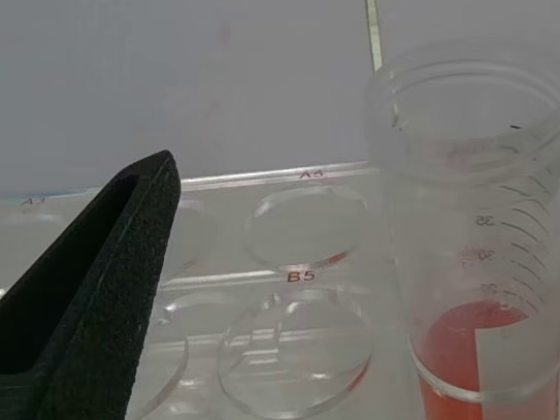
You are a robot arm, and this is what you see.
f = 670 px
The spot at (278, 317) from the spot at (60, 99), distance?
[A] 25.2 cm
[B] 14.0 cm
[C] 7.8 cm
[B] 14.0 cm

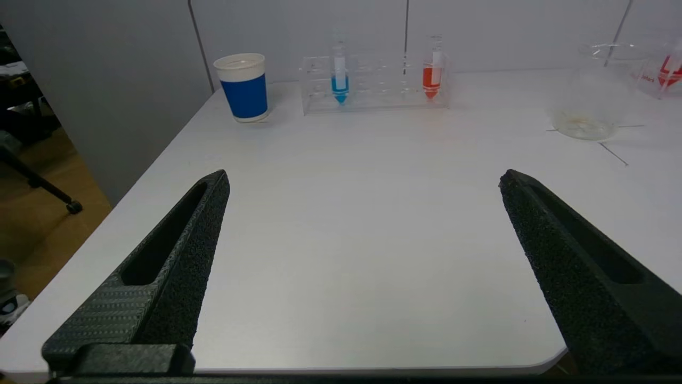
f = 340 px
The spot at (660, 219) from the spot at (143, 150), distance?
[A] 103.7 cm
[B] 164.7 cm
[A] 103.7 cm

